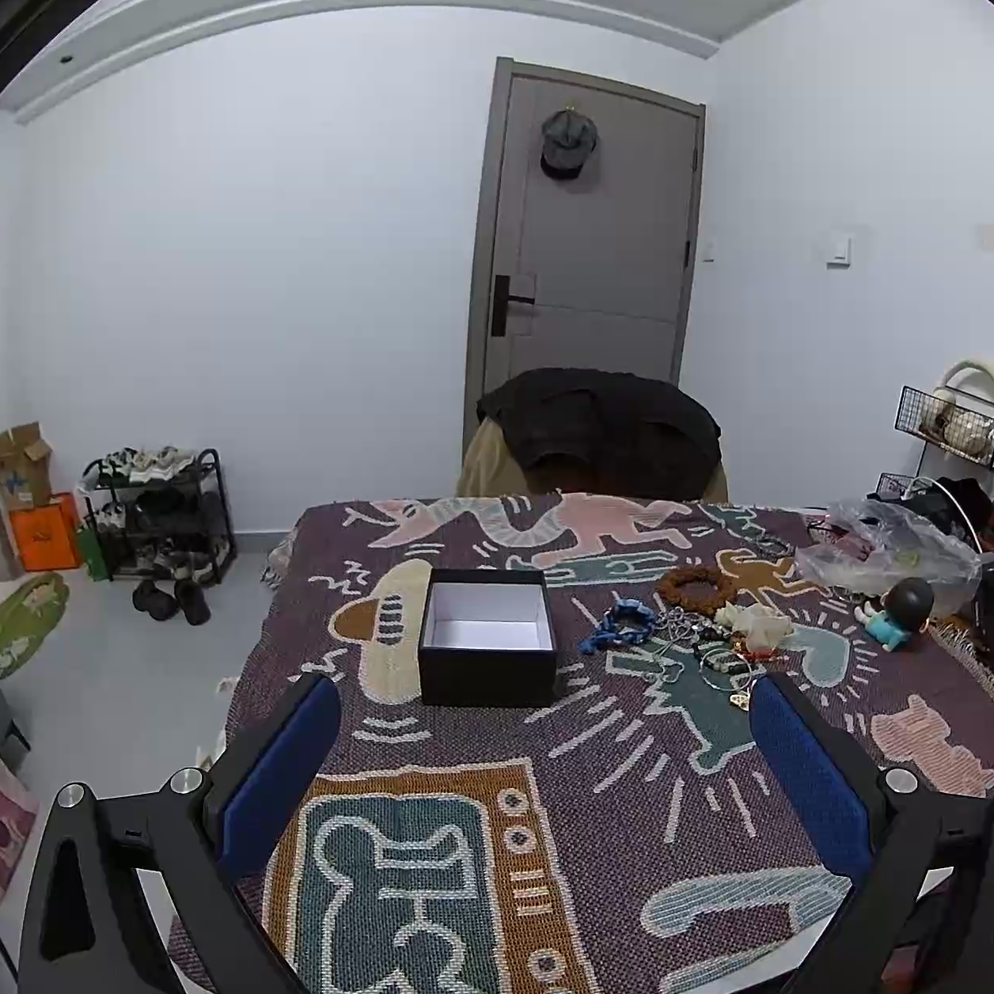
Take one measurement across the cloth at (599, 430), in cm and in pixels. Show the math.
Real span ≈ 48.7 cm
Edge pixels: (478, 415), (719, 446)
Span in pixels = √((719 − 478)² + (446 − 415)²) = 243 px
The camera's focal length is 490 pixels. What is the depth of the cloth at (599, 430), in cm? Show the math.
Depth = focal length × real span ÷ span in pixels = 490 × 48.7 ÷ 243 = 98.2 cm
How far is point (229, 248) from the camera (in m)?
1.29
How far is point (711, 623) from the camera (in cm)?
48.0
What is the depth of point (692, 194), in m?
1.59
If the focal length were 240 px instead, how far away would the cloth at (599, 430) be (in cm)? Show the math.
Depth = focal length × real span ÷ span in pixels = 240 × 48.7 ÷ 243 = 48.1 cm
